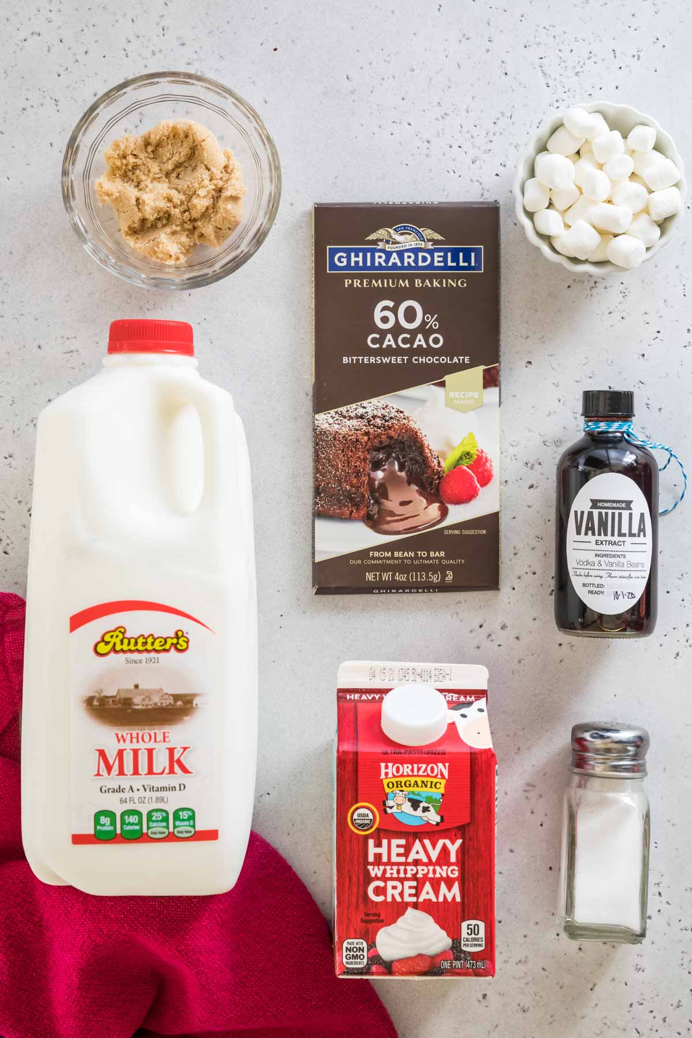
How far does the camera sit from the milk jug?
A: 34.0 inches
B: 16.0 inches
B
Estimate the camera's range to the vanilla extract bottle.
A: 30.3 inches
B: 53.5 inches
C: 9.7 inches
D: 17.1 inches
D
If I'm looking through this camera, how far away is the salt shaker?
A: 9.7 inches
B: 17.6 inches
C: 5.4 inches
B
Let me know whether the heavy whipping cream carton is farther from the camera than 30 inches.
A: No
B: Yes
A
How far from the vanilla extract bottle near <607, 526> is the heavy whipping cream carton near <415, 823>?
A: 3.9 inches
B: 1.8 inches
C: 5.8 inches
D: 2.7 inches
C
